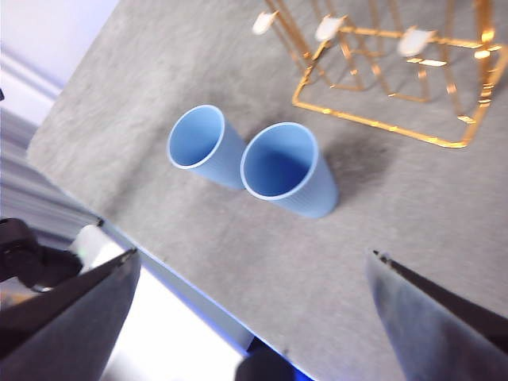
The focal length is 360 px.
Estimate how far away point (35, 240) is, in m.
0.534
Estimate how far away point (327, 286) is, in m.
0.392
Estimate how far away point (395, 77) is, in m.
0.444
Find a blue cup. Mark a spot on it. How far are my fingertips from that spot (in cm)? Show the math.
Where the fingertips would meet: at (263, 275), depth ≈ 12.3 cm
Blue cup: at (284, 171), depth ≈ 42.9 cm
Ahead = object depth - fingertip depth = 42.9 - 12.3 = 30.6 cm
Right of the fingertips ≈ 2.8 cm
Down from the fingertips ≈ -5.2 cm
Straight-line distance = √(ahead² + right² + down²) = √(30.6² + 2.8² + (-5.2)²) = 31.2 cm
